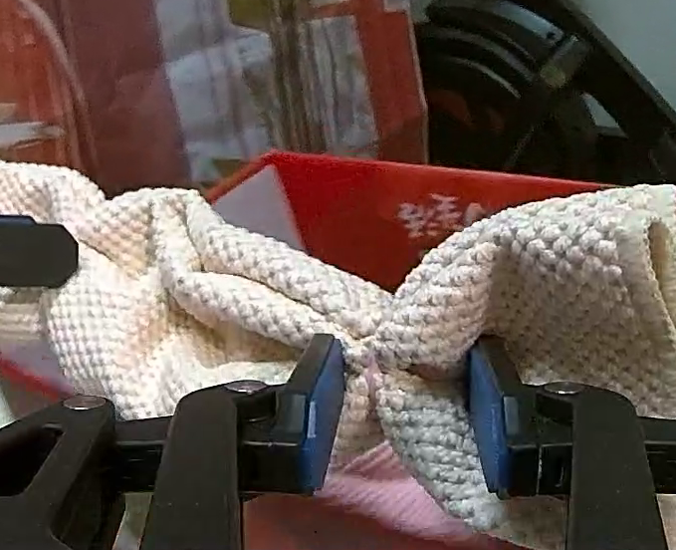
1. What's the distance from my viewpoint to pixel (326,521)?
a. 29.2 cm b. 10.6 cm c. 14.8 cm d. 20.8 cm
d
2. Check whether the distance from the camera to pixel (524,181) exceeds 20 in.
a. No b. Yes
a
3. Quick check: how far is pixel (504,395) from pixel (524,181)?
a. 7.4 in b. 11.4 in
b
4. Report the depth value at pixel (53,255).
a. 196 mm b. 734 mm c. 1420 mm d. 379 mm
a
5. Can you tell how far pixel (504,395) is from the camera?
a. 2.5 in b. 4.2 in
b
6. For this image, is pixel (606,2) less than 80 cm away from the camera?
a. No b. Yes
a
